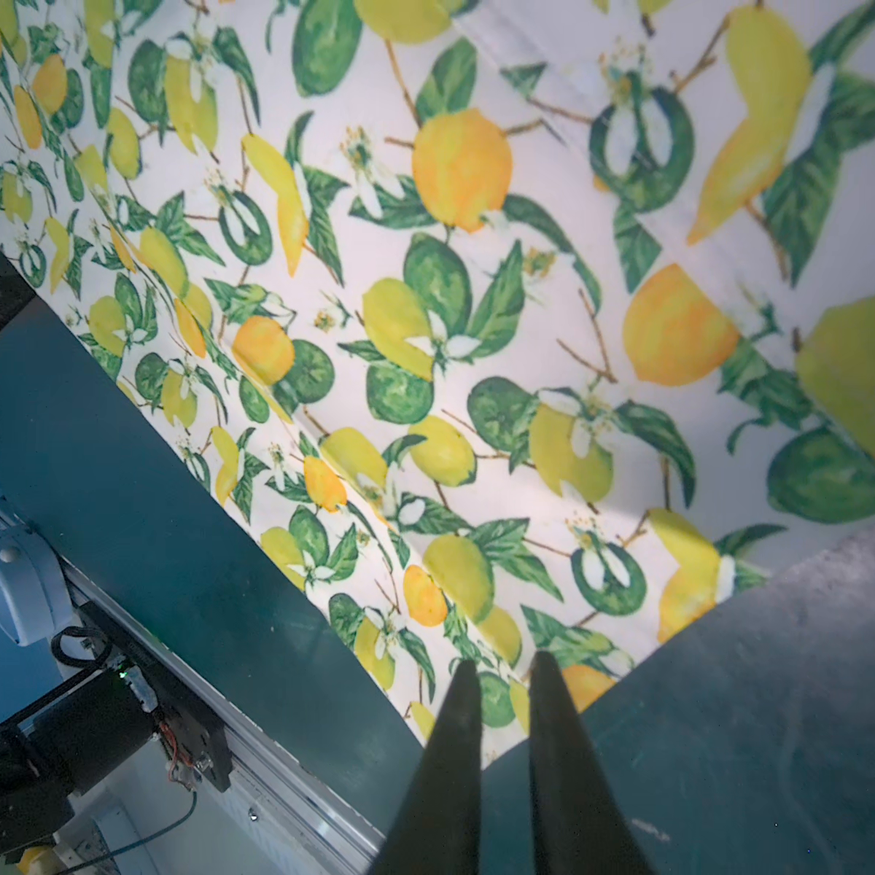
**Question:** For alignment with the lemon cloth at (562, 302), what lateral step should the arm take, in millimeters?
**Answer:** 10 right

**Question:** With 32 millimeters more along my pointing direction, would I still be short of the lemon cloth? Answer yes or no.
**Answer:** yes

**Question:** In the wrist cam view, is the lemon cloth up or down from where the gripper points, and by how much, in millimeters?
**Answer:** 62 up

